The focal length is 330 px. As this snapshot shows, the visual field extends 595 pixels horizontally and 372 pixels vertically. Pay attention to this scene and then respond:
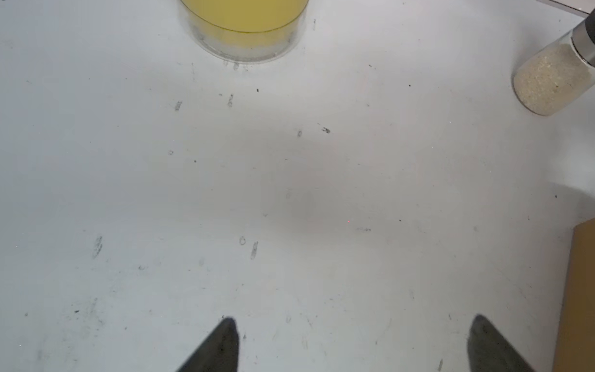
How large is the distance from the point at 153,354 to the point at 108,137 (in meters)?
0.144

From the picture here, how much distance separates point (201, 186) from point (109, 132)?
0.077 m

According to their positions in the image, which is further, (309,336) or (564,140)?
(564,140)

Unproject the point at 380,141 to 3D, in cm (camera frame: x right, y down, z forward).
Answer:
(7.7, -3.9, 29.1)

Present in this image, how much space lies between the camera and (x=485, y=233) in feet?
0.906

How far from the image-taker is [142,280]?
24.3 centimetres

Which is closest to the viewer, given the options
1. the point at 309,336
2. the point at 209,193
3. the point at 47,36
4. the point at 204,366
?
the point at 204,366

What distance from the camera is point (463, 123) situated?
306 mm

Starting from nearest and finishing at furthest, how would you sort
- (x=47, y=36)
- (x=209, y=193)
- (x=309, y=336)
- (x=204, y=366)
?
(x=204, y=366), (x=309, y=336), (x=209, y=193), (x=47, y=36)

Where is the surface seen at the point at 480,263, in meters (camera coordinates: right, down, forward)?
(0.158, 0.062, 0.268)

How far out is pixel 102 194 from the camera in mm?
255

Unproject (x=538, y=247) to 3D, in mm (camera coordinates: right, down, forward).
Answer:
(222, 54, 278)

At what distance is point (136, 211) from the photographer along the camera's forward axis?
254 mm

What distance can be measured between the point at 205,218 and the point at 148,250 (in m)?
0.039

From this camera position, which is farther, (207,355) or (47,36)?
(47,36)

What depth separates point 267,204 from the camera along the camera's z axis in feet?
0.868

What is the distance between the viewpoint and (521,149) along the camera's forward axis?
30.6 cm

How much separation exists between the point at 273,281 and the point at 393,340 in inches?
3.81

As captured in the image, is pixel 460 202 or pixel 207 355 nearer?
pixel 207 355

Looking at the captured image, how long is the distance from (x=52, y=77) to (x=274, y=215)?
7.63 inches

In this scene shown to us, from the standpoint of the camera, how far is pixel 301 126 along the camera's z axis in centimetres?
28.6

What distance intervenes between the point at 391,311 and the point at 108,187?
0.722ft

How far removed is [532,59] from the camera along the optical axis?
302mm
